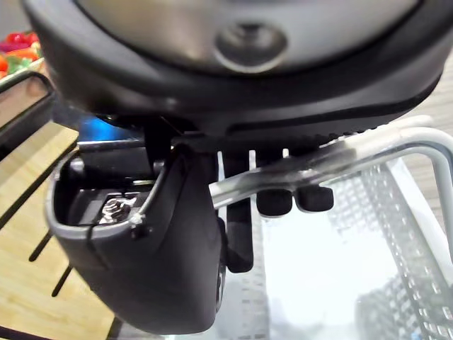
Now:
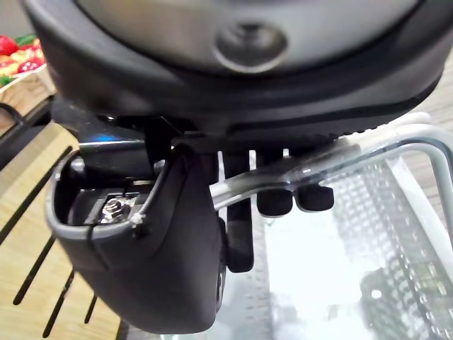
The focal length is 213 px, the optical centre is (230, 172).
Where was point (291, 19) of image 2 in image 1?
on the gripper
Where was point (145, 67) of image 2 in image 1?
moved
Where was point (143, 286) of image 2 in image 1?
on the gripper
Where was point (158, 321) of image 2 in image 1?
on the gripper
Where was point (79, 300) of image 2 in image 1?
hidden
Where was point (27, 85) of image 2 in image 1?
hidden
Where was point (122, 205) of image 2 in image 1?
on the gripper
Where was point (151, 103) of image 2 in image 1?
on the gripper
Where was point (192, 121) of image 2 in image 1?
on the gripper
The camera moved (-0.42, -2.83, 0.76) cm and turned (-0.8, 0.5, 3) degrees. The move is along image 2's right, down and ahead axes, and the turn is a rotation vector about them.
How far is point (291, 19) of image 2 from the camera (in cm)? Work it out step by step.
Match in image 1: it moves with the camera, so can't triangulate
Depth ≈ 4.0 cm
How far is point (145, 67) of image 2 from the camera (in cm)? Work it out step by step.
Match in image 1: it moved, so can't triangulate
Depth ≈ 4.6 cm
